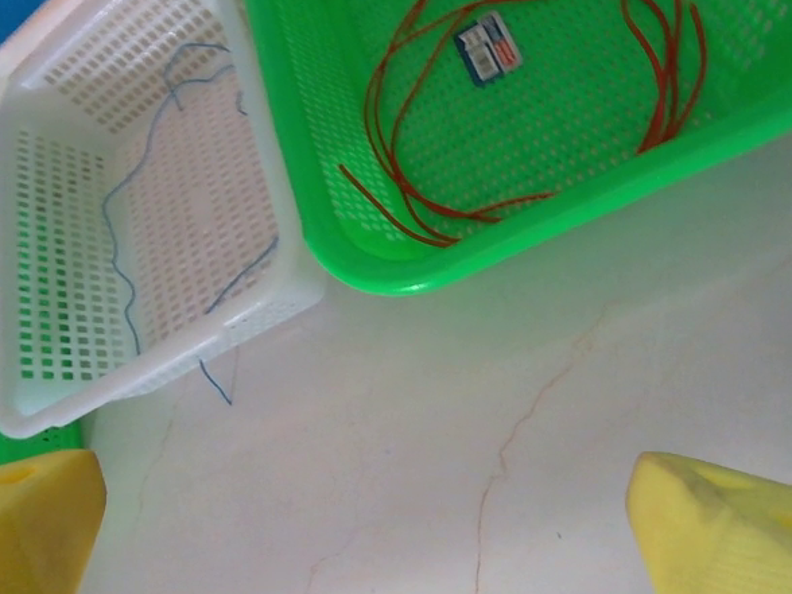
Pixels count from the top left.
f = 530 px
the small printed card @ (486, 47) L/R of the gripper	Right.
the white basket @ (159, 357) L/R of the gripper	Left.
fingertips to the small printed card @ (486, 47) along approach axis	334 millimetres.
remaining fingertip advance to the white basket @ (159, 357)	177 millimetres.
